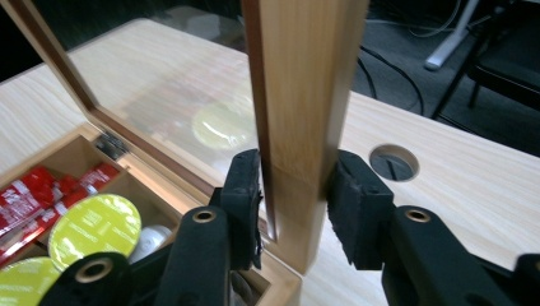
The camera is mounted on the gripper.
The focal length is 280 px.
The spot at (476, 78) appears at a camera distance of 79.3 cm.
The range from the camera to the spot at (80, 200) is 19.7 cm.
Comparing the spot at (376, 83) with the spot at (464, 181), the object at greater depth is the spot at (376, 83).
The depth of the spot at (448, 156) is 29.2 cm.
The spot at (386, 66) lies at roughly 147.5 cm from the camera.
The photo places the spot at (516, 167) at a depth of 27.7 cm.
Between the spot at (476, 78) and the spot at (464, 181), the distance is 70.7 cm.
